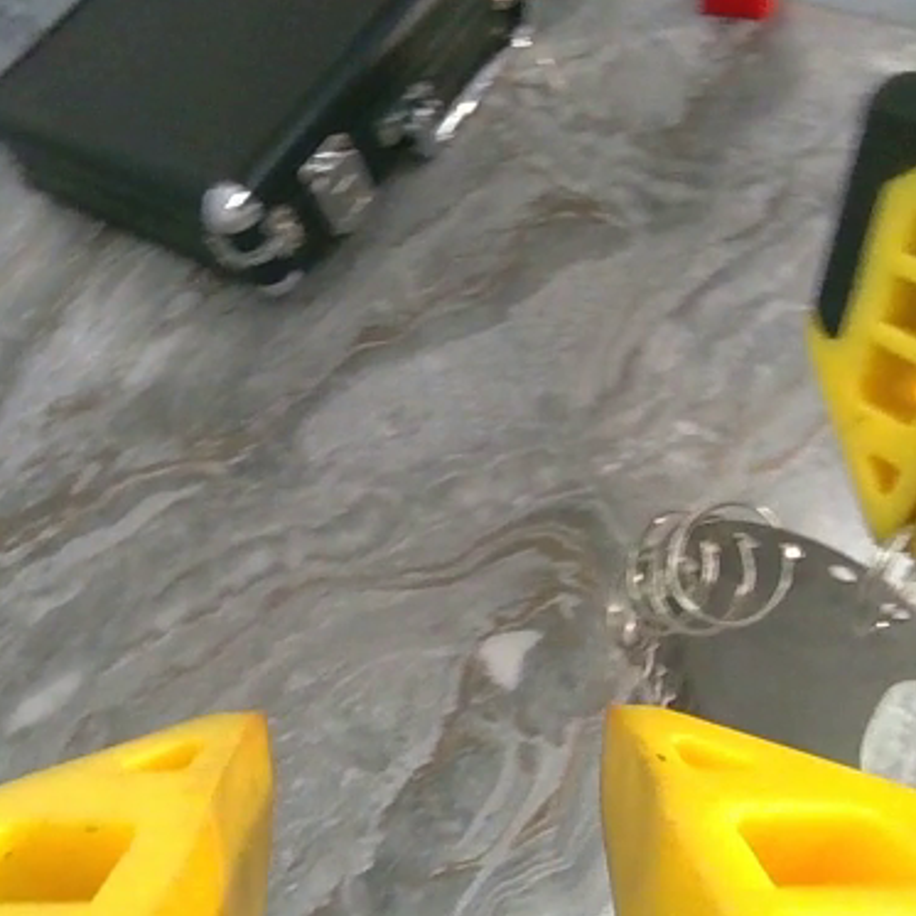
> The black case located at [283, 33] is on the left or the right of the end effector?
Left for the black case located at [283, 33].
> How far must the jaws travel forward to reach the level of the black case located at [283, 33]? Round it.
Roughly 15 inches ahead of the tips.
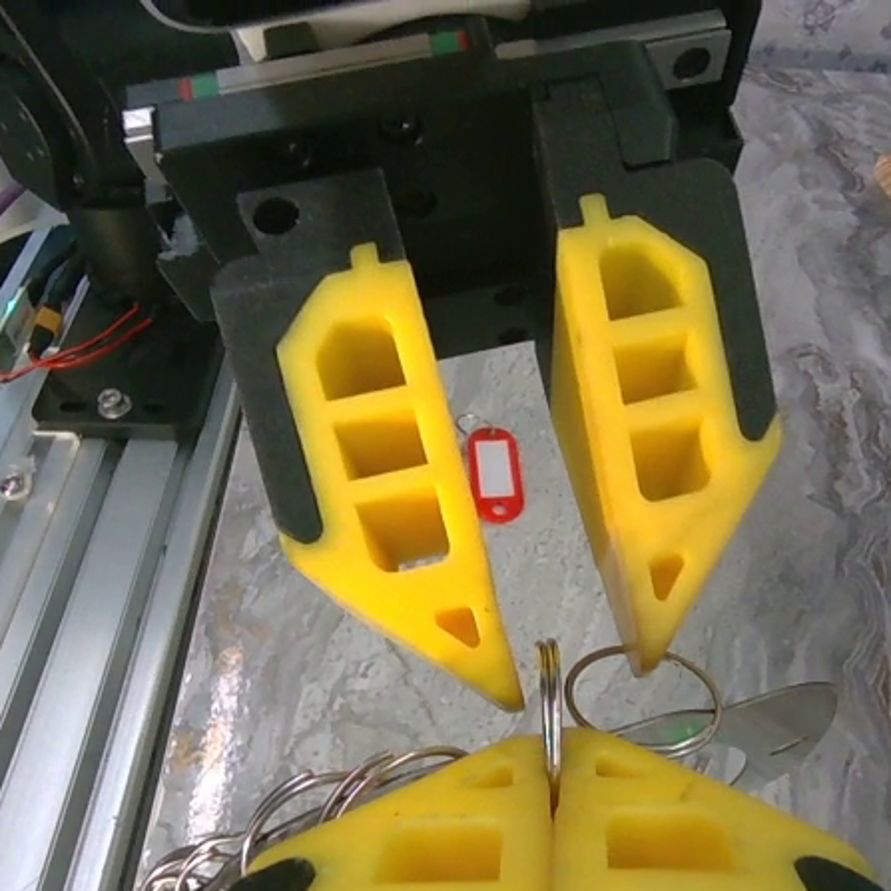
> The red tag located at [497, 475] is on the left or the right of the end effector?
Left for the red tag located at [497, 475].
> How far must the jaws travel forward to reach the level of the red tag located at [497, 475]? Round it.
Roughly 9 inches ahead of the tips.
